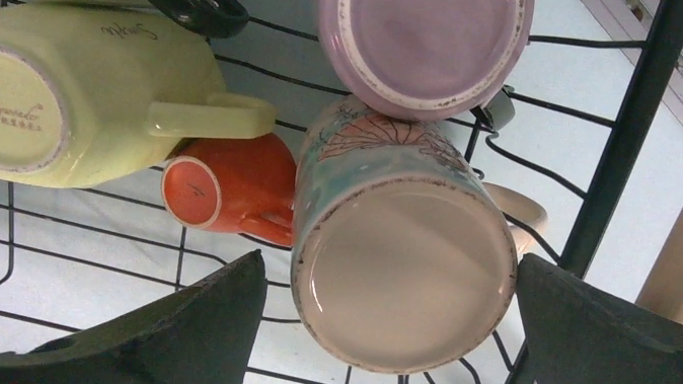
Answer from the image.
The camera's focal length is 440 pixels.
What's the straight-line gap from fingertip to the orange cup at 228,179?
4.5 inches

Could you estimate how far the mauve cup at 425,27 is from the fingertips of the gripper?
3.5 inches

if the hand moves 5 inches straight ahead, does it still fall short of the yellow-green cup at 94,81
Write 1 for yes and 0 for no.
0

Lateral offset, tool tip to the yellow-green cup at 94,81?
Left 4.6 inches

